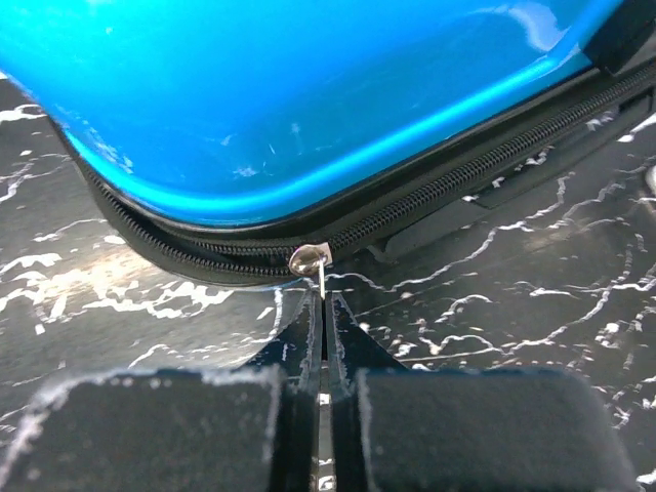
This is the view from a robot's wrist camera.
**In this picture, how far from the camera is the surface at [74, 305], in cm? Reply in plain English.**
In camera coordinates, the surface at [74, 305] has a depth of 25.4 cm.

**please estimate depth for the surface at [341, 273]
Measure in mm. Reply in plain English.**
The surface at [341, 273] sits 270 mm from the camera.

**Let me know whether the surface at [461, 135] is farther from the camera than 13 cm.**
yes

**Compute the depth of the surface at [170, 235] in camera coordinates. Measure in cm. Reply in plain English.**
The distance between the lens and the surface at [170, 235] is 14.5 cm.

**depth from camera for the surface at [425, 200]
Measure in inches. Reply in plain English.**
In this image, the depth of the surface at [425, 200] is roughly 6.4 in.

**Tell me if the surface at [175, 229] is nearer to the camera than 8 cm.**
no

